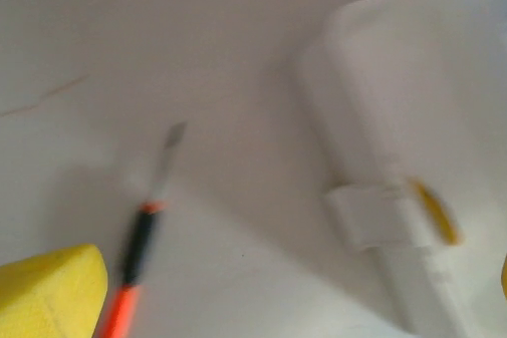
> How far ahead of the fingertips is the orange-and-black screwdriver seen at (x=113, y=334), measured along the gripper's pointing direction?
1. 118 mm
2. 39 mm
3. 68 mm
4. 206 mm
3
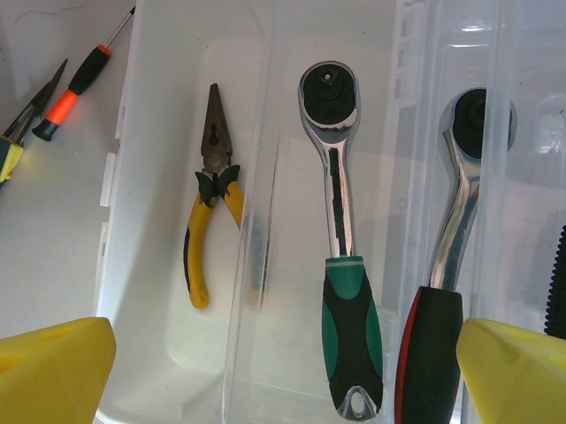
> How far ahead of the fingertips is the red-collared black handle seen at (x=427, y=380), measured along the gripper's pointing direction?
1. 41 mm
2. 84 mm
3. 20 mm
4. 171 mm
3
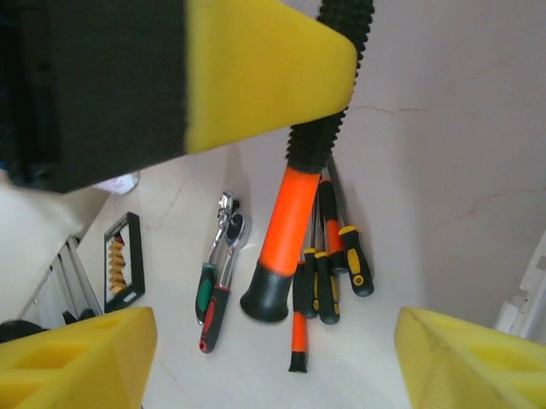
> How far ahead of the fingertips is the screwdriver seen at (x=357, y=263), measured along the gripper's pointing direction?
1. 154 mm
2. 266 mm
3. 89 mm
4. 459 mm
1
